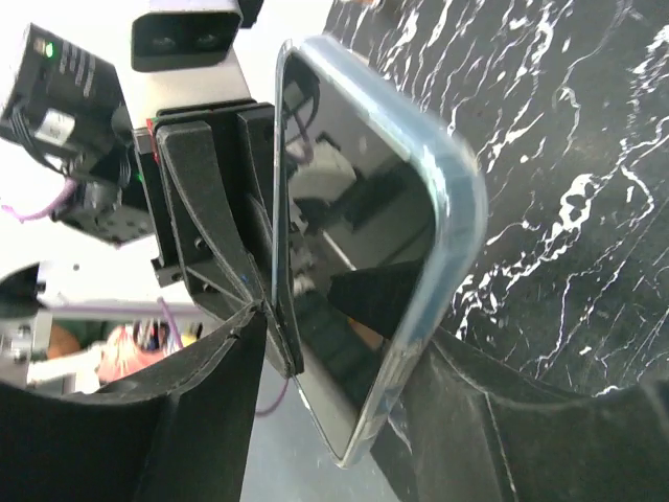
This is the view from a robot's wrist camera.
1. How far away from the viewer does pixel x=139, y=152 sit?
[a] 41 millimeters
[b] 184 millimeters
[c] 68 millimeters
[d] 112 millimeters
b
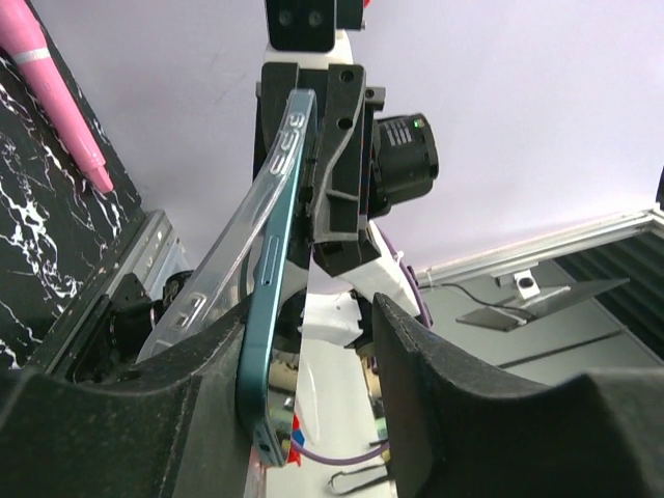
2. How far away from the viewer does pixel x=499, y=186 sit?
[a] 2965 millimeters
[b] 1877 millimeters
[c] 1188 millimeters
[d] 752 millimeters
d
